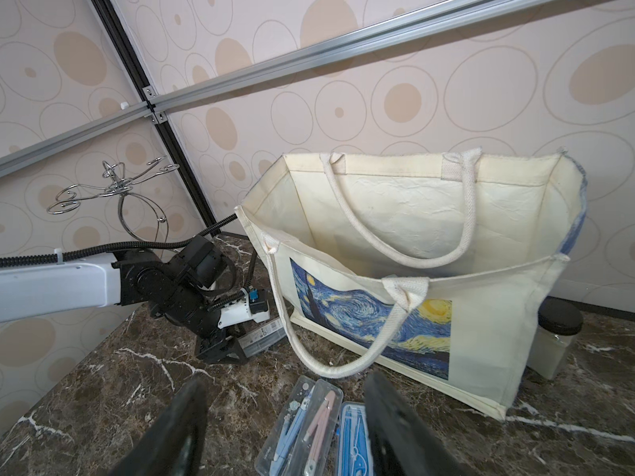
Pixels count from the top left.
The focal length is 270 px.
To protect a centred gripper from the jar, on which side should a bumper pad go, right or left? right
From the camera's view, which way, left or right, would the jar need to slide to meet the gripper? left
